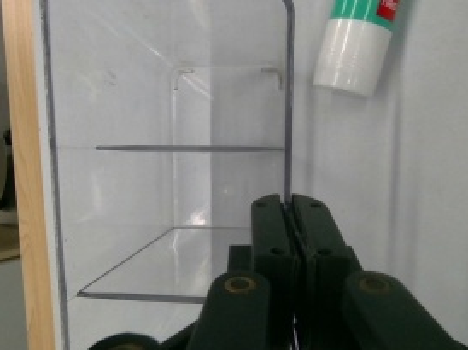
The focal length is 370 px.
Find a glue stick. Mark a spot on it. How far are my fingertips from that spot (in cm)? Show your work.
Where the fingertips would meet: at (280, 229), depth: about 11.4 cm
Glue stick: at (359, 43), depth: about 14.0 cm
Forward = object depth - fingertip depth = 14.0 - 11.4 = 2.6 cm
Right of the fingertips: about 3.2 cm
Down from the fingertips: about -6.9 cm
Total distance = sqrt(forward^2 + right^2 + down^2) = sqrt(2.6^2 + 3.2^2 + (-6.9)^2) = 8.0 cm
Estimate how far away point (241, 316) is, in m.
0.064
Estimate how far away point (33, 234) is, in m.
0.382
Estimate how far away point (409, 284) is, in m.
0.162
